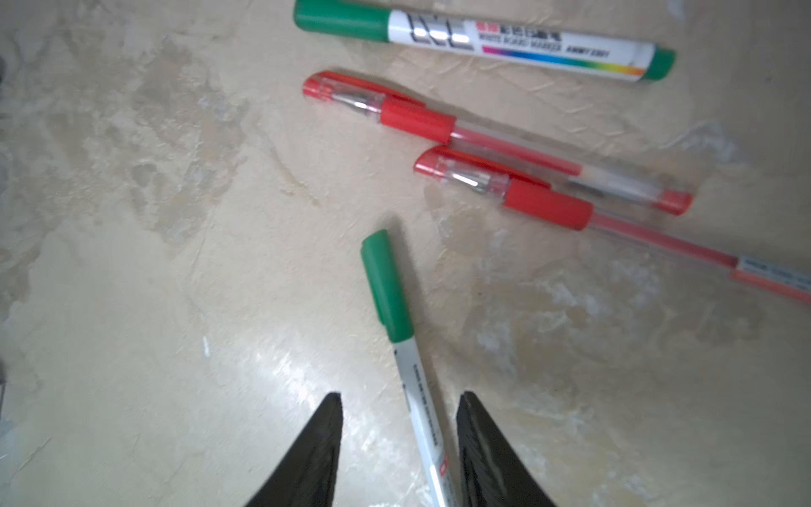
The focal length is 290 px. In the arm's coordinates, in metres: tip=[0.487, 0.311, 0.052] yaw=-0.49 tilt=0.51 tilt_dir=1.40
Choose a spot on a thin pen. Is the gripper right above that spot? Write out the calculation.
Thin pen: at (420, 395)
Going straight down, the gripper lands at: (407, 382)
Gap right in the image ≈ 0.005 m
Gap up in the image ≈ -0.005 m
Image right, in the arm's axes = (cos(yaw), sin(yaw)) = (cos(-0.49), sin(-0.49)) = (0.882, -0.471)
Image up, in the arm's axes = (-sin(yaw), cos(yaw)) = (0.471, 0.882)
Move = gap right × image right + gap up × image up = 0.005 × (0.882, -0.471) + (-0.005) × (0.471, 0.882) = (0.002, -0.007) m
Target = tip + move = (0.487, 0.311) + (0.002, -0.007) = (0.489, 0.304) m
Distance to move = √(0.002² + (-0.007)²) = 0.007 m
Lined up (within 0.02 m)? 0.007 < 0.02, so yes
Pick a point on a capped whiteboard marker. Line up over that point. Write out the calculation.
Capped whiteboard marker: at (504, 41)
Going straight down, the gripper lands at: (407, 382)
Gap right in the image ≈ 0.038 m
Gap up in the image ≈ 0.121 m
Image right, in the arm's axes = (cos(yaw), sin(yaw)) = (cos(-0.49), sin(-0.49)) = (0.882, -0.471)
Image up, in the arm's axes = (-sin(yaw), cos(yaw)) = (0.471, 0.882)
Move = gap right × image right + gap up × image up = 0.038 × (0.882, -0.471) + 0.121 × (0.471, 0.882) = (0.091, 0.089) m
Target = tip + move = (0.487, 0.311) + (0.091, 0.089) = (0.578, 0.400) m
Distance to move = √(0.091² + 0.089²) = 0.127 m
Lined up before the move (within 0.02 m)? 0.127 ≥ 0.02, so no
